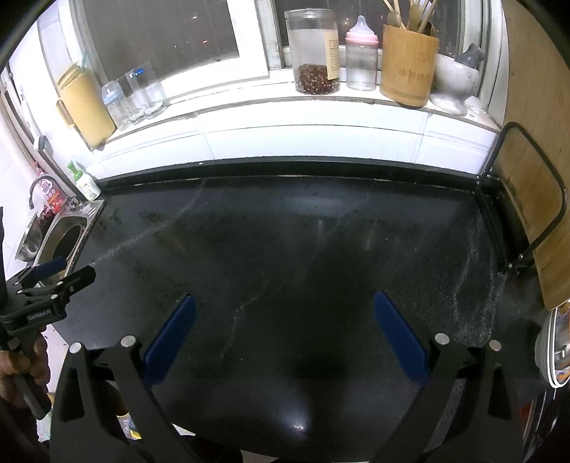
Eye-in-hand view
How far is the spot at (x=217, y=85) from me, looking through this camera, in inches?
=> 15.4
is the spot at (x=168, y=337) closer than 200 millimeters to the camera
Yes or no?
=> Yes.
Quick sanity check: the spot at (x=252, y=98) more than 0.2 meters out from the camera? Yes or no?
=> Yes.
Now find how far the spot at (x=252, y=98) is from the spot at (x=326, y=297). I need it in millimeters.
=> 369
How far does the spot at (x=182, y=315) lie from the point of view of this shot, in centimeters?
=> 9.2
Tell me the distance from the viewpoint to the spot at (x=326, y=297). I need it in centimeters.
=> 31.0
